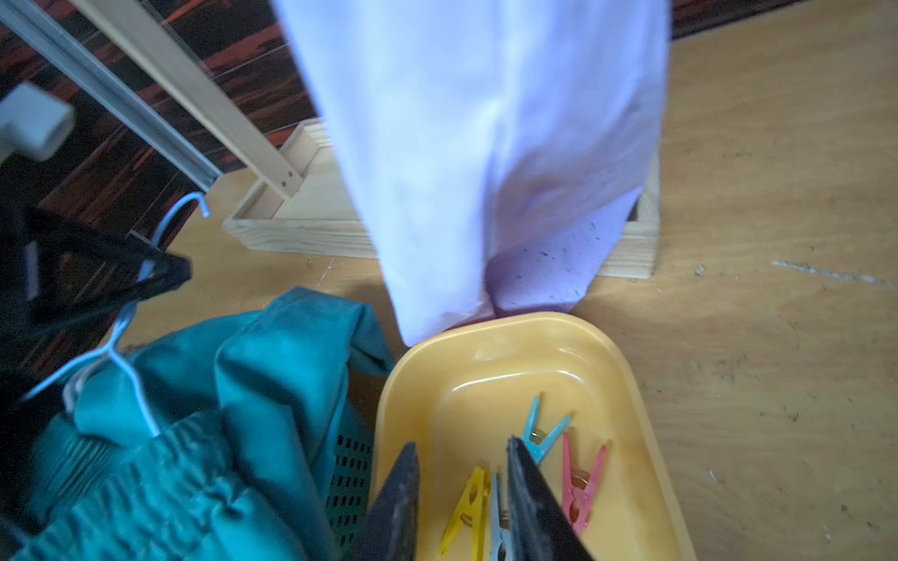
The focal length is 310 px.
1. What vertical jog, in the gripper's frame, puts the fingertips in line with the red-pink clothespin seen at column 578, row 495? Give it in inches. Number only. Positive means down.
4.5
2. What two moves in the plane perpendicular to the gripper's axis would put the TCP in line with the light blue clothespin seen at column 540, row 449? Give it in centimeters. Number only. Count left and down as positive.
-5.8, 10.7
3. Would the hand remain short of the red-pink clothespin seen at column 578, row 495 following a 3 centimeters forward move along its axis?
Yes
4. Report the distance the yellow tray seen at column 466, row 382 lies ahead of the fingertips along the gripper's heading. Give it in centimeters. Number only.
13.8
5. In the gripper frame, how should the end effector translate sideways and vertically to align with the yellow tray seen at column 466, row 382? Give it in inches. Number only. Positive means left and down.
-0.3, 4.1
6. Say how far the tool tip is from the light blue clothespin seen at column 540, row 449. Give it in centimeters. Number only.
14.8
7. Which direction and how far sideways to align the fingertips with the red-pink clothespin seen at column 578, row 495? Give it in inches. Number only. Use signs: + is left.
-3.0
